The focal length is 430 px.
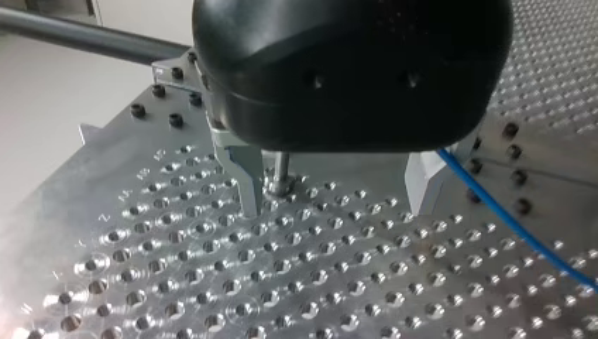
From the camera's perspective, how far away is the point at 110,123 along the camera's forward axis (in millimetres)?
305

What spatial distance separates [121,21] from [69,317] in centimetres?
175.1

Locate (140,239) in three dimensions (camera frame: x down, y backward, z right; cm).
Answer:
(3.3, -23.4, -8.8)

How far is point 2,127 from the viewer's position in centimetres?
132.3

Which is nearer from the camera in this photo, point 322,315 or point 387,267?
point 322,315

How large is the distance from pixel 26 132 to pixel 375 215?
1392 mm

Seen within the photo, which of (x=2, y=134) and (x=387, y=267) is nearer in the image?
(x=387, y=267)

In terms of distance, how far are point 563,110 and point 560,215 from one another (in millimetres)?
142

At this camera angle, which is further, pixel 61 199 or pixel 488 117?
pixel 488 117

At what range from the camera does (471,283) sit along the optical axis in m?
0.23

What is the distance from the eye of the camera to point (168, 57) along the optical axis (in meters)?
0.45

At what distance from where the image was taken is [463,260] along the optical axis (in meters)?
0.24

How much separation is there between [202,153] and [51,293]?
123mm

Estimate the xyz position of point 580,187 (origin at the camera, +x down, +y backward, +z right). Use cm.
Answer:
(0.6, -30.1, 19.4)

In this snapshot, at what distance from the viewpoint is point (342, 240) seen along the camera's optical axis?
245mm

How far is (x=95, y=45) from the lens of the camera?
460 millimetres

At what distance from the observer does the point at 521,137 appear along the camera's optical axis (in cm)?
34.0

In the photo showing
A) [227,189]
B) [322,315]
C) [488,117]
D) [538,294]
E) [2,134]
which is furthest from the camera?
[2,134]

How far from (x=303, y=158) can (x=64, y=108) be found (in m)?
1.39

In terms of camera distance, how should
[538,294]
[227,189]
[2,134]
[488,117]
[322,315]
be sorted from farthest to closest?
[2,134]
[488,117]
[227,189]
[538,294]
[322,315]

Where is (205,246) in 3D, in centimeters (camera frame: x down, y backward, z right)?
(3.7, -23.4, -5.3)

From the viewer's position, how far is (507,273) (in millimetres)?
239

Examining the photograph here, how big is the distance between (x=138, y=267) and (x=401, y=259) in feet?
0.46
